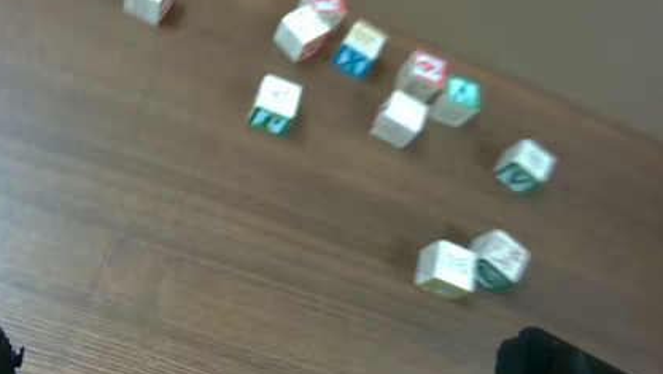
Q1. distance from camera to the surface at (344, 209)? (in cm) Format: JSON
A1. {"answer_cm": 40.4}

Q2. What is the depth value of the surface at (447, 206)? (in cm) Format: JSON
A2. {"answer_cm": 44.2}

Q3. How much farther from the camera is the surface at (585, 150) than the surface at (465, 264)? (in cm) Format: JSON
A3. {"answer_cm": 14.5}

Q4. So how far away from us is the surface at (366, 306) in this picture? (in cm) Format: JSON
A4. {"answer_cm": 37.8}

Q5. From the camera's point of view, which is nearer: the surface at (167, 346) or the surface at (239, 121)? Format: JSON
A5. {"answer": "surface at (167, 346)"}

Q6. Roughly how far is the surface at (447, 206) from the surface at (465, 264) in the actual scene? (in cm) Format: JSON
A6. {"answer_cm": 6.8}

